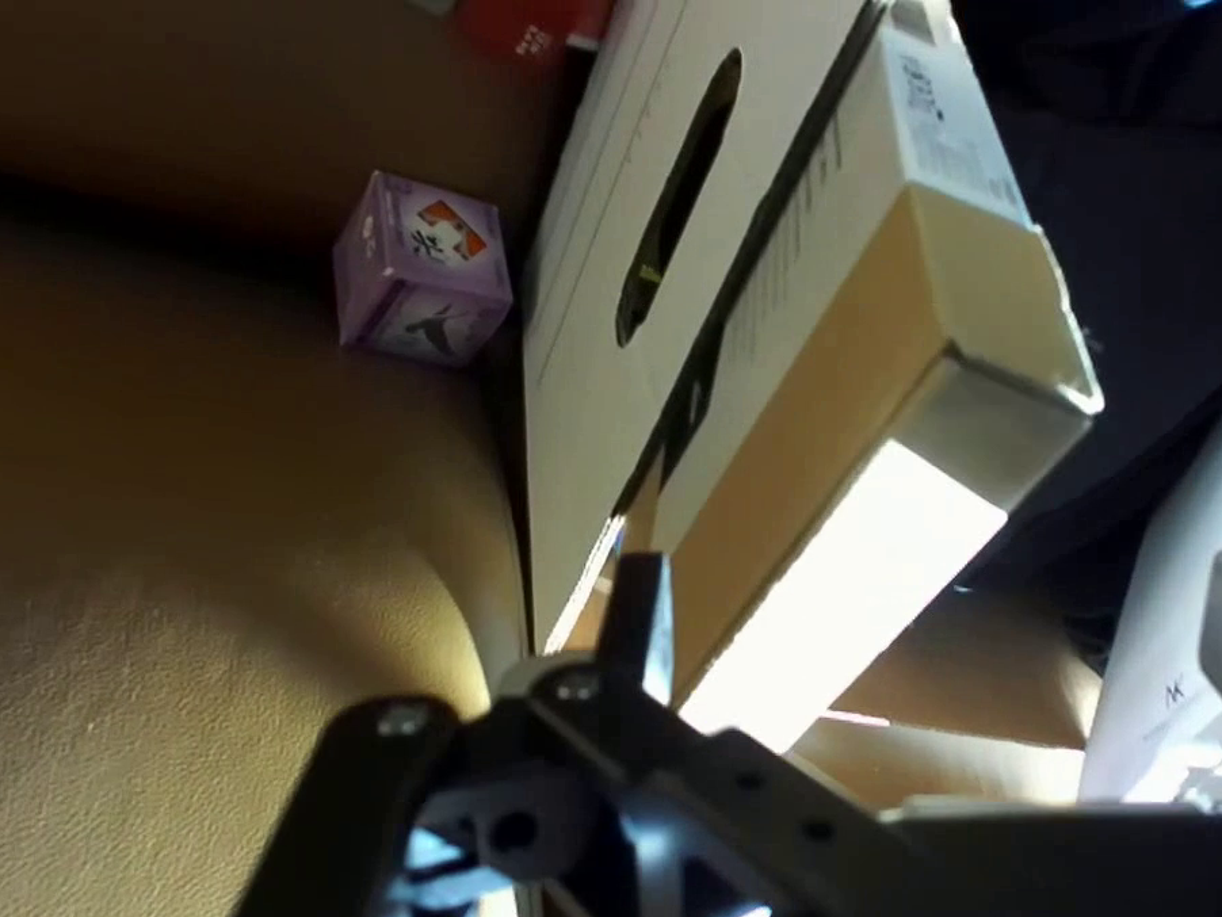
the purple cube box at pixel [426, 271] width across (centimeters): 9.0
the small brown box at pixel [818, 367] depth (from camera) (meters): 0.191
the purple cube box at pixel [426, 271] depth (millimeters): 446
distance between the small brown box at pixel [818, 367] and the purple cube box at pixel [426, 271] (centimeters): 31.0
